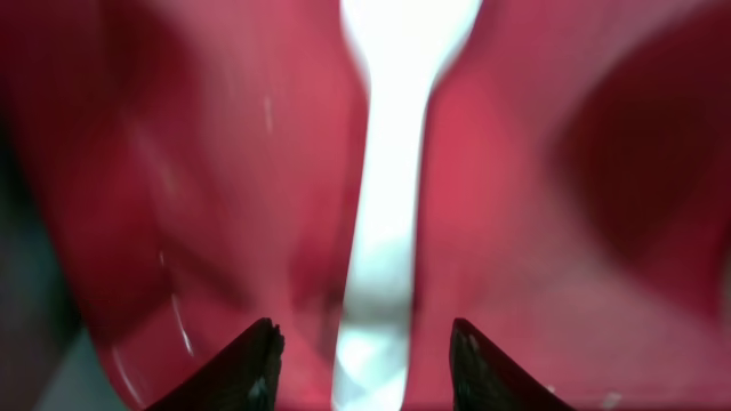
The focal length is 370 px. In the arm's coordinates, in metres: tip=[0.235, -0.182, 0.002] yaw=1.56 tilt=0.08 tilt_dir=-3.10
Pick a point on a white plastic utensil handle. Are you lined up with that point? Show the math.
White plastic utensil handle: pixel (393, 171)
Going straight down, the gripper lands at: (363, 309)
Gap right in the image: about 0.008 m
Gap up in the image: about 0.040 m
Image right, in the arm's axes = (cos(yaw), sin(yaw)) = (cos(1.56), sin(1.56)) = (0.011, 1.000)
Image up, in the arm's axes = (-sin(yaw), cos(yaw)) = (-1.000, 0.011)
Move = gap right * image right + gap up * image up = 0.008 * (0.011, 1.000) + 0.040 * (-1.000, 0.011) = (-0.040, 0.008) m
Goal = tip + move = (0.235, -0.182) + (-0.040, 0.008) = (0.195, -0.174) m
Distance to move = sqrt((-0.040)^2 + 0.008^2) = 0.041 m
Lined up (within 0.02 m)? 0.041 >= 0.02, so no
